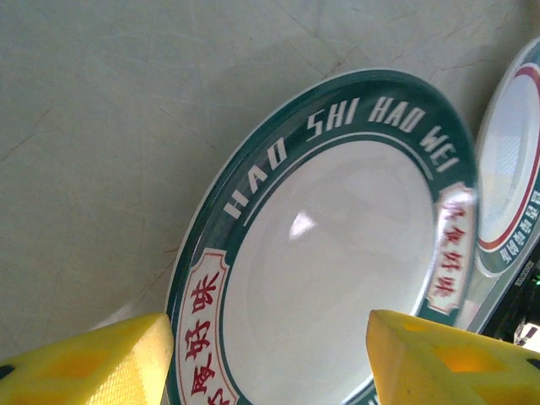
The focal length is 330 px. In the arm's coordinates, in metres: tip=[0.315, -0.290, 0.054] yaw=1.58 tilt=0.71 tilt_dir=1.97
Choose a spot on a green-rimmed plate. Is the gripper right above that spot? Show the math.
Green-rimmed plate: pixel (337, 245)
Going straight down, the gripper lands at: (220, 295)
Error right in the image ≈ 0.066 m
Error up in the image ≈ 0.002 m
Image right, in the arm's axes = (cos(yaw), sin(yaw)) = (cos(1.58), sin(1.58)) = (-0.009, 1.000)
Image up, in the arm's axes = (-sin(yaw), cos(yaw)) = (-1.000, -0.009)
Move = error right · image right + error up · image up = 0.066 · (-0.009, 1.000) + 0.002 · (-1.000, -0.009) = (-0.003, 0.066) m
Target = tip + move = (0.315, -0.290) + (-0.003, 0.066) = (0.312, -0.224) m
Distance to move = √((-0.003)² + 0.066²) = 0.066 m
Lined up (within 0.02 m)? 0.066 ≥ 0.02, so no
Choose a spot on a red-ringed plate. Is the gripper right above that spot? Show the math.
Red-ringed plate: pixel (515, 168)
Going straight down, the gripper lands at: (220, 295)
Error right in the image ≈ 0.291 m
Error up in the image ≈ 0.023 m
Image right, in the arm's axes = (cos(yaw), sin(yaw)) = (cos(1.58), sin(1.58)) = (-0.009, 1.000)
Image up, in the arm's axes = (-sin(yaw), cos(yaw)) = (-1.000, -0.009)
Move = error right · image right + error up · image up = 0.291 · (-0.009, 1.000) + 0.023 · (-1.000, -0.009) = (-0.026, 0.291) m
Target = tip + move = (0.315, -0.290) + (-0.026, 0.291) = (0.289, 0.001) m
Distance to move = √((-0.026)² + 0.291²) = 0.292 m
Lined up (within 0.02 m)? 0.292 ≥ 0.02, so no
